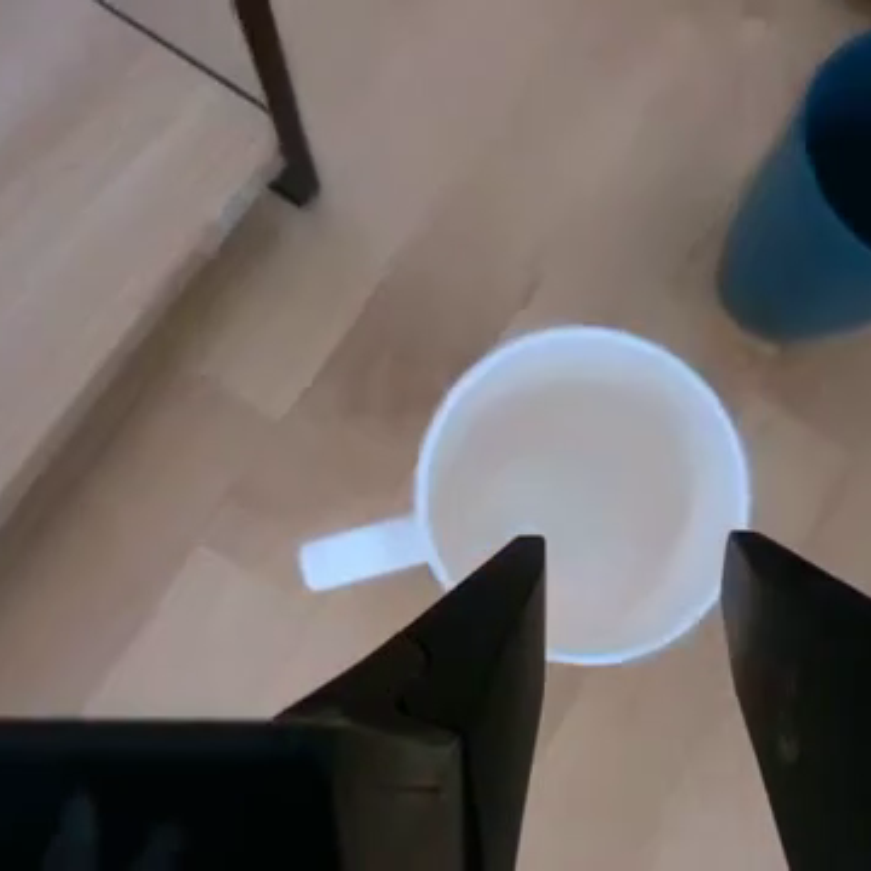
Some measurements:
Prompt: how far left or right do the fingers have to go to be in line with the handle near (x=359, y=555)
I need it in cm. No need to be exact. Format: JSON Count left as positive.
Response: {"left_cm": 6}

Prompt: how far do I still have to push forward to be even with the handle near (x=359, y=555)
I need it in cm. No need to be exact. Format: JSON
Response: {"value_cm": 8}

